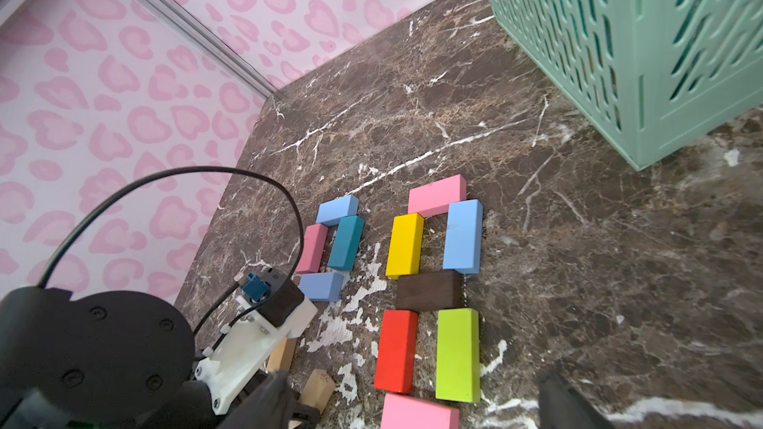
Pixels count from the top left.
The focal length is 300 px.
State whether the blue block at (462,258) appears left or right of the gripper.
Should be right.

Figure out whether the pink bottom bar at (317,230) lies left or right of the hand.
Confirmed: left.

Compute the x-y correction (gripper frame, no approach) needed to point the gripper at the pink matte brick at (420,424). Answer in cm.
Go 0.5 cm right and 14.1 cm down.

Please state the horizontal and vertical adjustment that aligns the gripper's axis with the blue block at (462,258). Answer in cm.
The gripper should go 4.1 cm right and 5.9 cm down.

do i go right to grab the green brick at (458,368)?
yep

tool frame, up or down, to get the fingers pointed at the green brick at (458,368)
You'd move down.

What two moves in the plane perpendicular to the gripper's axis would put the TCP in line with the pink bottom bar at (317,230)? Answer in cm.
Move 12.7 cm left and 10.6 cm down.

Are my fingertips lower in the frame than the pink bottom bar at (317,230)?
Yep.

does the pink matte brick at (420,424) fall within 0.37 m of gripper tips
yep

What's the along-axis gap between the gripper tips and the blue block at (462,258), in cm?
I'd say 15.5 cm.

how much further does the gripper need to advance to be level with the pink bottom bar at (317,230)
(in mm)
Estimated 285 mm.

